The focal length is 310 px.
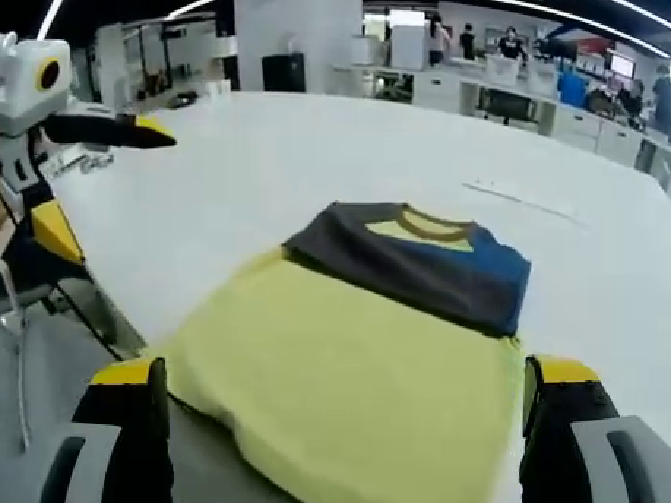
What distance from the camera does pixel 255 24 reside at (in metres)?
2.48

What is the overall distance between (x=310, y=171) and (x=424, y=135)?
0.40m

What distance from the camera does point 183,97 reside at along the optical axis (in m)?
1.35

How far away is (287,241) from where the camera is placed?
0.43 meters

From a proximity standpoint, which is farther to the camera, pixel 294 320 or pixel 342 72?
pixel 342 72

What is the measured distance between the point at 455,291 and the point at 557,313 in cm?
14.9

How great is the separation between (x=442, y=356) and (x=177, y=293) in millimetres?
332

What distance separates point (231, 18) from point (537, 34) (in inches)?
214.53

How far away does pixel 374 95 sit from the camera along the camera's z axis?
317.1cm

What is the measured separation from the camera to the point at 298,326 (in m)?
0.33

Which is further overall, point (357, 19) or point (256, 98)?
point (357, 19)

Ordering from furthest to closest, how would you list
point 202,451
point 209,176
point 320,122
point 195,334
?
point 320,122 → point 209,176 → point 195,334 → point 202,451

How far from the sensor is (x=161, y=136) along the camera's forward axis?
0.25 metres

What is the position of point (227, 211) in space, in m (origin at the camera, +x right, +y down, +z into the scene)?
(-0.194, -0.070, 0.528)

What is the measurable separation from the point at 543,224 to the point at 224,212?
1.899 feet

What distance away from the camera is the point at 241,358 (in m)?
0.30

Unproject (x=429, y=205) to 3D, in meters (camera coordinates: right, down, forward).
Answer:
(0.166, -0.080, 0.527)

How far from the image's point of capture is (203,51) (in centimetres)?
458.9

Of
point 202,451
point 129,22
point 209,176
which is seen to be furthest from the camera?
point 129,22

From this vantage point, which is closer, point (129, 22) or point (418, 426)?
point (418, 426)

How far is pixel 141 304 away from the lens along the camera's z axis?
0.35m

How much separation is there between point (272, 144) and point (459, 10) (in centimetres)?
629.8

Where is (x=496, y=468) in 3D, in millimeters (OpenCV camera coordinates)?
(136, 193, 193)
